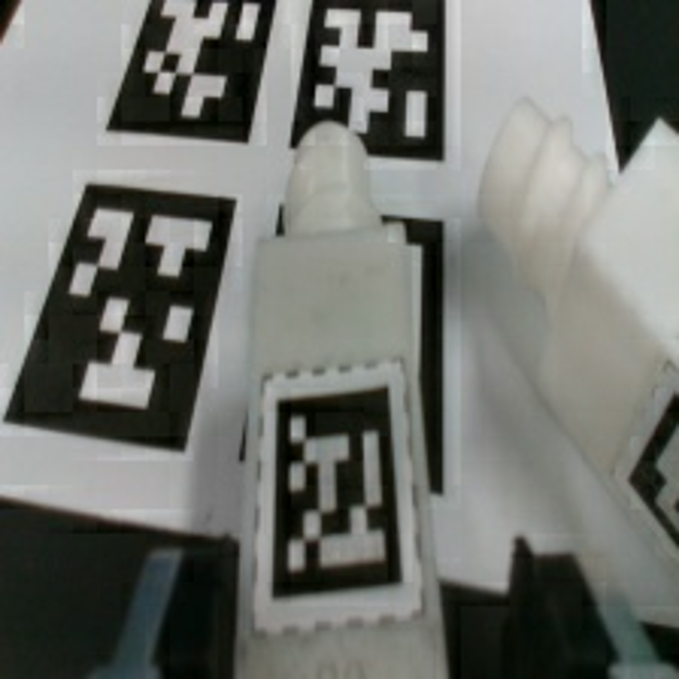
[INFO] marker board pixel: (153, 289)
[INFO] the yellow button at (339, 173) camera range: Not visible.
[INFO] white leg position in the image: (334, 395)
